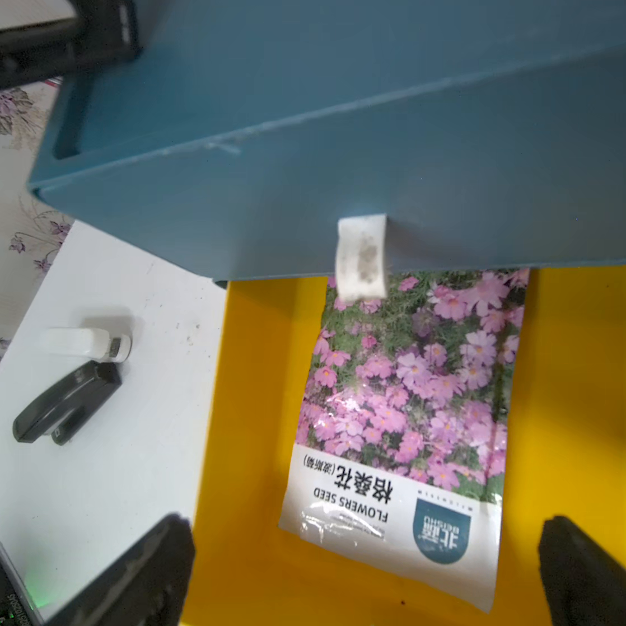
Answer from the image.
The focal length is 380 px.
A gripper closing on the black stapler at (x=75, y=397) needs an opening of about 4.7 centimeters.
